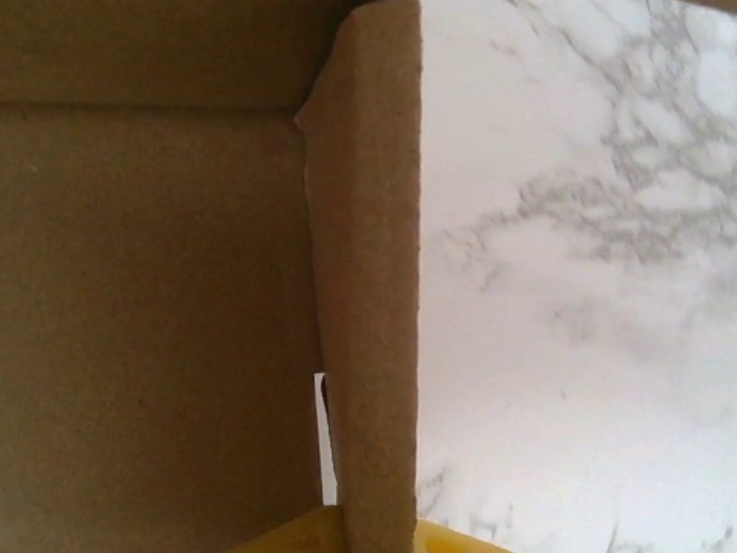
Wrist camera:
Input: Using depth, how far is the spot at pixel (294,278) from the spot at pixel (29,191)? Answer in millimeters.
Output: 44 millimeters
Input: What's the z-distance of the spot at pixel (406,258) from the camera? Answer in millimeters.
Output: 61 millimeters
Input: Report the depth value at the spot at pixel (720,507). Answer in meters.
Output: 0.193 meters
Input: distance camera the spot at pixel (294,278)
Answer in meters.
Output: 0.107 meters
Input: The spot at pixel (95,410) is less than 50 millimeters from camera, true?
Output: no
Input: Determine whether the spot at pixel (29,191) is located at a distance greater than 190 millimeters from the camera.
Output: no
